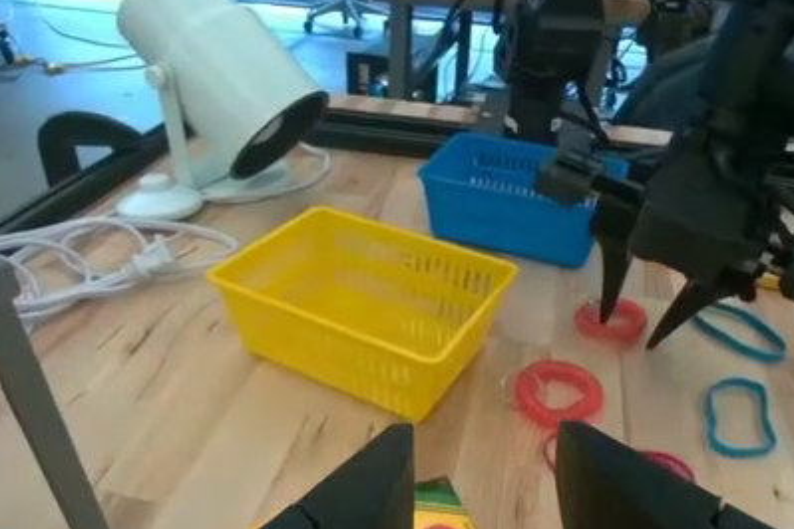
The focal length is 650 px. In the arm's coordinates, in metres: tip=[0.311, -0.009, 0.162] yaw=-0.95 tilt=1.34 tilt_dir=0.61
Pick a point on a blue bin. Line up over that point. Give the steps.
Blue bin: pixel (490, 211)
Going straight down, the gripper lands: below the picture
Gap right in the picture ≈ 0.037 m
Gap up in the picture ≈ 0.394 m
Picture right, in the arm's axes = (cos(yaw), sin(yaw)) = (cos(-0.95), sin(-0.95)) = (0.582, -0.813)
Picture up, in the arm's axes = (-sin(yaw), cos(yaw)) = (0.813, 0.582)
Move = gap right × picture right + gap up × picture up = 0.037 × (0.582, -0.813) + 0.394 × (0.813, 0.582) = (0.342, 0.199) m
Goal = tip + move = (0.311, -0.009) + (0.342, 0.199) = (0.653, 0.190) m
Length of the move = √(0.342² + 0.199²) = 0.396 m
Lined up already (within 0.02 m)? 0.396 ≥ 0.02, so no
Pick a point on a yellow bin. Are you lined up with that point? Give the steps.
Yellow bin: pixel (361, 301)
Going straight down, the gripper lands: below the picture
Gap right in the picture ≈ -0.055 m
Gap up in the picture ≈ 0.307 m
Picture right, in the arm's axes = (cos(yaw), sin(yaw)) = (cos(-0.95), sin(-0.95)) = (0.582, -0.813)
Picture up, in the arm's axes = (-sin(yaw), cos(yaw)) = (0.813, 0.582)
Move = gap right × picture right + gap up × picture up = -0.055 × (0.582, -0.813) + 0.307 × (0.813, 0.582) = (0.218, 0.223) m
Goal = tip + move = (0.311, -0.009) + (0.218, 0.223) = (0.529, 0.214) m
Length of the move = √(0.218² + 0.223²) = 0.312 m
Lined up (within 0.02 m)? 0.312 ≥ 0.02, so no
